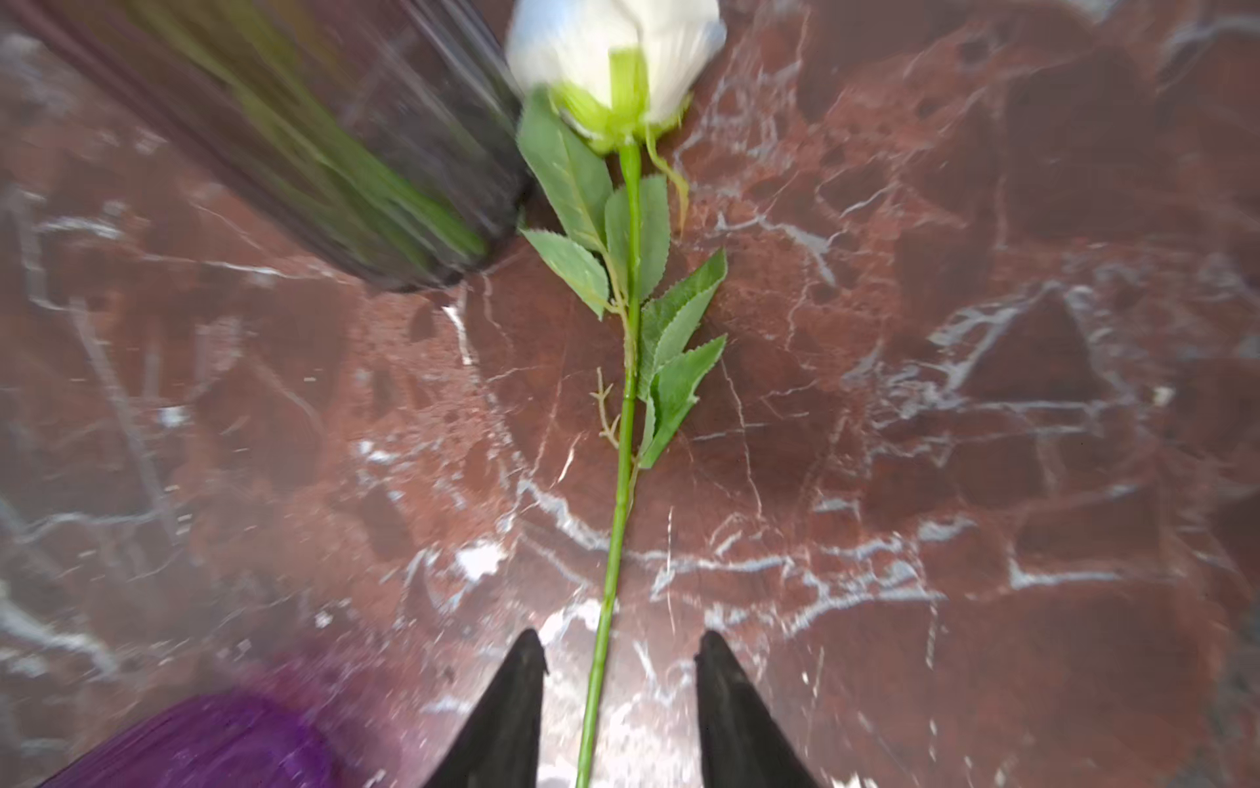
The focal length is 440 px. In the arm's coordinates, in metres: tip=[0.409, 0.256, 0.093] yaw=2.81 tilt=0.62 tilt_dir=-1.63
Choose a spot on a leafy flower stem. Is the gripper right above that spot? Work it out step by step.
Leafy flower stem: pixel (632, 159)
Where the gripper would land: (648, 561)
Offset right in the image: about -0.001 m
Offset up in the image: about 0.144 m
Image right, in the arm's axes = (cos(yaw), sin(yaw)) = (cos(2.81), sin(2.81)) = (-0.946, 0.326)
Image up, in the arm's axes = (-sin(yaw), cos(yaw)) = (-0.326, -0.946)
Move = offset right * image right + offset up * image up = -0.001 * (-0.946, 0.326) + 0.144 * (-0.326, -0.946) = (-0.046, -0.137) m
New position = tip + move = (0.409, 0.256) + (-0.046, -0.137) = (0.363, 0.119) m
Distance to move = sqrt((-0.046)^2 + (-0.137)^2) = 0.145 m
Lined up (within 0.02 m)? 0.145 >= 0.02, so no
